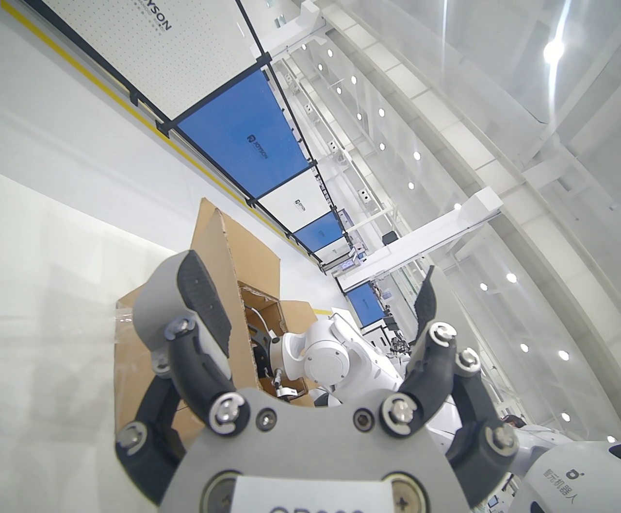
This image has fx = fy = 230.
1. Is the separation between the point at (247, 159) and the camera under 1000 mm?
no
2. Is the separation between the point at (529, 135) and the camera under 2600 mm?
no
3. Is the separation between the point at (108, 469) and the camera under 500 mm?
yes
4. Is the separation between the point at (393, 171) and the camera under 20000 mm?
yes
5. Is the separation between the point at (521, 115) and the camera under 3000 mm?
no
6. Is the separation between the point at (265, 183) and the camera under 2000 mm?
no
